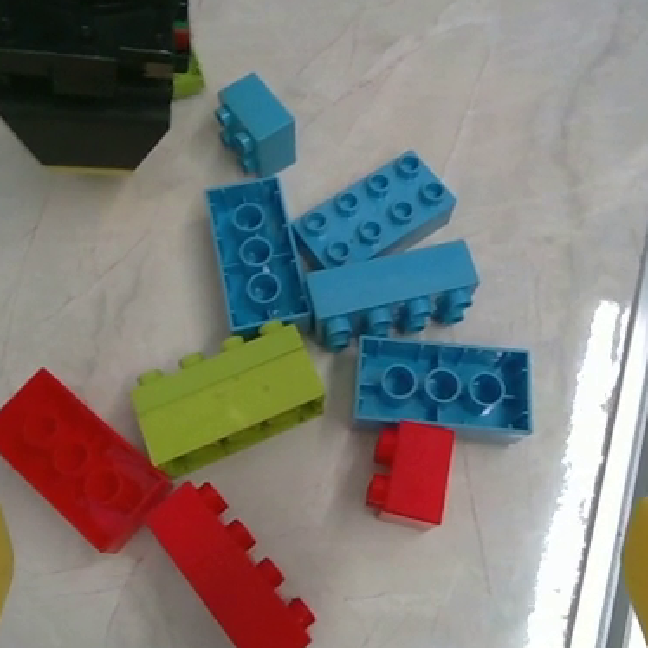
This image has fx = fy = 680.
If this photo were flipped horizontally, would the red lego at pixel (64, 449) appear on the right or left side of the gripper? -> right
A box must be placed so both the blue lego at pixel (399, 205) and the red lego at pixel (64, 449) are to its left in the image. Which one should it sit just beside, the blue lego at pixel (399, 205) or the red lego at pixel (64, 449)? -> the blue lego
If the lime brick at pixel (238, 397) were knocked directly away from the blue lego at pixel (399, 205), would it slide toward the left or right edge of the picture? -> left
